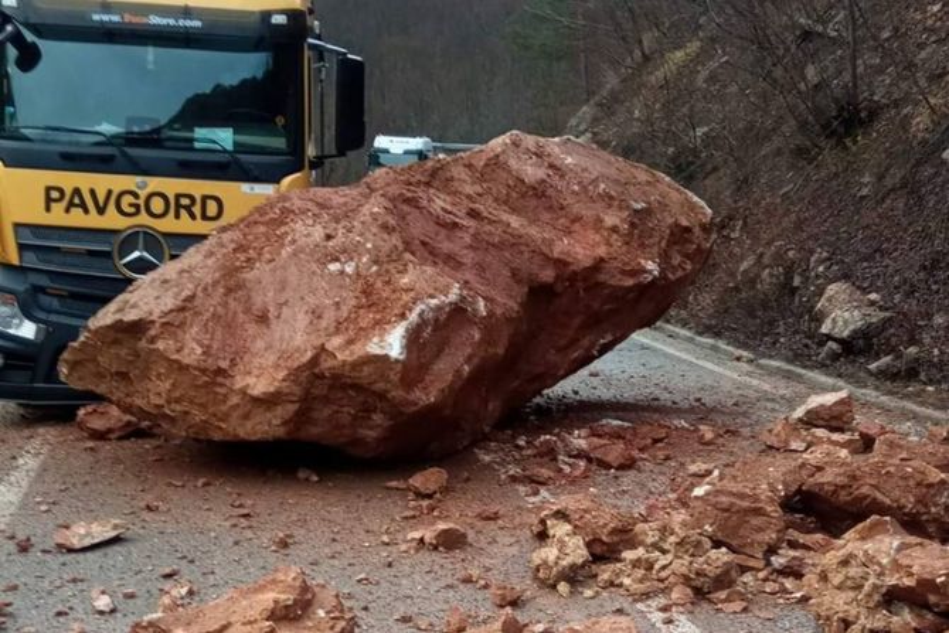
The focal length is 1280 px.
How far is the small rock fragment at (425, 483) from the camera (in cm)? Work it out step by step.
Endpoints: (407, 482), (448, 482)
Real size ≈ 21.6 cm
Size in pixels = 448 − 407 = 41 px
Depth = focal length × real size ÷ size in pixels = 1280 × 21.6 ÷ 41 = 674.3 cm
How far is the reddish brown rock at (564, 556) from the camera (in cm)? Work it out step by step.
Endpoints: (554, 517), (554, 586)
Real size ≈ 28.7 cm
Size in pixels = 586 − 517 = 69 px
Depth = focal length × real size ÷ size in pixels = 1280 × 28.7 ÷ 69 = 532.4 cm
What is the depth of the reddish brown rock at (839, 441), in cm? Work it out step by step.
Endpoints: (808, 434), (864, 445)
Real size ≈ 32.5 cm
Size in pixels = √((864 − 808)² + (445 − 434)²) = 57 px
Depth = focal length × real size ÷ size in pixels = 1280 × 32.5 ÷ 57 = 729.8 cm
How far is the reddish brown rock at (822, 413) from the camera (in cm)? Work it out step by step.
Endpoints: (789, 416), (855, 416)
Real size ≈ 40.3 cm
Size in pixels = 855 − 789 = 66 px
Depth = focal length × real size ÷ size in pixels = 1280 × 40.3 ÷ 66 = 781.6 cm
